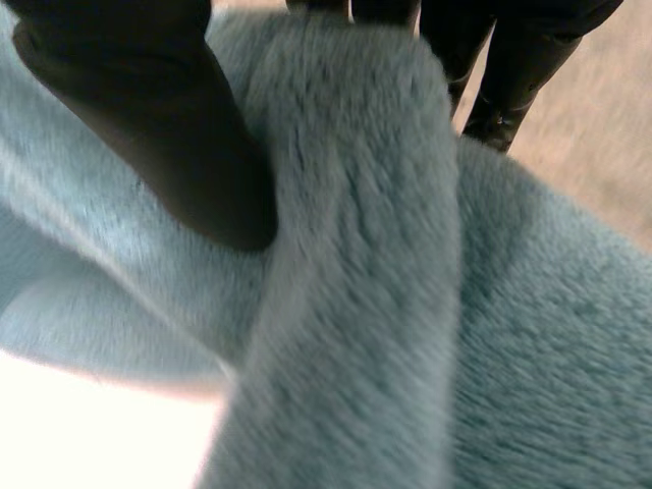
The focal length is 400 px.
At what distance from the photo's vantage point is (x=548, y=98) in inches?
20.79

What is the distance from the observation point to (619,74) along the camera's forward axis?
18.81 inches

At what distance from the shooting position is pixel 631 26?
461 millimetres

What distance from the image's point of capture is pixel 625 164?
499 mm

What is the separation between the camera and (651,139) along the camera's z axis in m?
0.48

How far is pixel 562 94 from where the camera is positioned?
517mm

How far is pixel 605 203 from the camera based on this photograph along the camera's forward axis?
523 millimetres

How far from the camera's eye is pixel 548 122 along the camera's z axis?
0.54 m

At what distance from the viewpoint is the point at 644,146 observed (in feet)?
1.59
